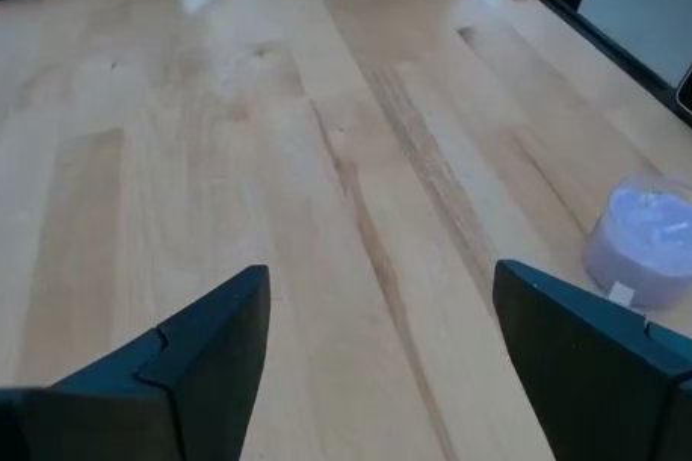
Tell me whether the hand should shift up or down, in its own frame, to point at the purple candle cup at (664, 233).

down

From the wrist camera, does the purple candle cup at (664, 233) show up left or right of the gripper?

right

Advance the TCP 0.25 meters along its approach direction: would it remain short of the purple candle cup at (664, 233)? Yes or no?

no

